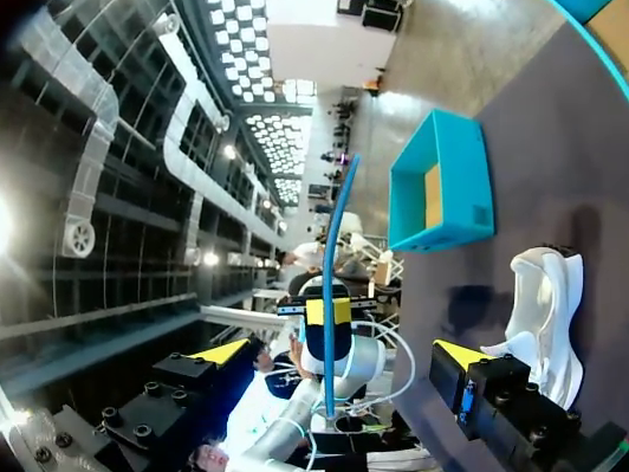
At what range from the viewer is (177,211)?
5.257 metres

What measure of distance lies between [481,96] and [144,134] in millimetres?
5101

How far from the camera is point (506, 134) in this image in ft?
1.277

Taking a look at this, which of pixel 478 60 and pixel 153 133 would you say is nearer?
pixel 478 60

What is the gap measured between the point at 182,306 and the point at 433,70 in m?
7.035

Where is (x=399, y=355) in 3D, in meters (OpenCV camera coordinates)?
(0.344, 0.496, 0.906)

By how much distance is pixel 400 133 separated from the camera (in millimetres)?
3652

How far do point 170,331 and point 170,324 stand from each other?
0.169 metres

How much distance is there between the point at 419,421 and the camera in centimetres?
60.7

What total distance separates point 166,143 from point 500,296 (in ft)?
17.900

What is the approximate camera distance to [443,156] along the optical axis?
1.515 feet

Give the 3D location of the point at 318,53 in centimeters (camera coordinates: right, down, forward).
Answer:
(-4.3, -421.9, 464.3)

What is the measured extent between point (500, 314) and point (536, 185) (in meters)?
0.267

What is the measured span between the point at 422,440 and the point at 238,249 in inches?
297.19

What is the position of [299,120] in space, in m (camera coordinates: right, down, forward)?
(-0.506, -3.439, 6.841)

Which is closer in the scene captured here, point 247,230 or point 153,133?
point 153,133

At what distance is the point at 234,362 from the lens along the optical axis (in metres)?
0.089

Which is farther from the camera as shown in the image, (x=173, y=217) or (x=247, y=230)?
(x=247, y=230)

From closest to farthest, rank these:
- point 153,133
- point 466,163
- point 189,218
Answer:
1. point 466,163
2. point 153,133
3. point 189,218

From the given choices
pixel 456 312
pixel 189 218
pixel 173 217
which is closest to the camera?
pixel 456 312

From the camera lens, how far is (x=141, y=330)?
4138 millimetres

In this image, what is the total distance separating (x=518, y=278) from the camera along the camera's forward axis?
0.261 metres

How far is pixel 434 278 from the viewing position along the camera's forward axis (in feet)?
2.337
